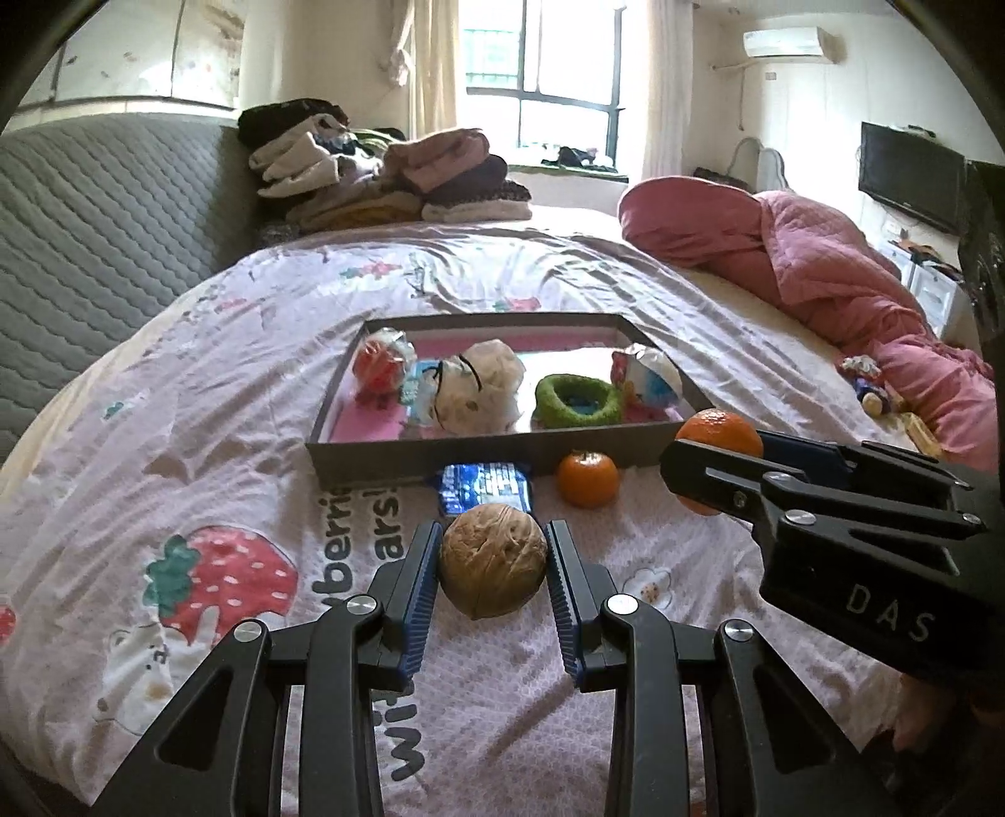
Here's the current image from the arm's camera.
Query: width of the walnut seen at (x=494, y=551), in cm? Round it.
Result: Something like 3 cm.
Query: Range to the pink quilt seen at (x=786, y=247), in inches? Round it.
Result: 23 in or so.
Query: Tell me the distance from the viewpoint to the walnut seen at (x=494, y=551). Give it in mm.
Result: Approximately 102 mm.
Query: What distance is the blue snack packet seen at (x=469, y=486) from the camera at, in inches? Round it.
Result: Around 9 in.
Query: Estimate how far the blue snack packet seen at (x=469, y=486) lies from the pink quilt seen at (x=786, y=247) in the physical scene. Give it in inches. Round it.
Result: My estimate is 34 in.
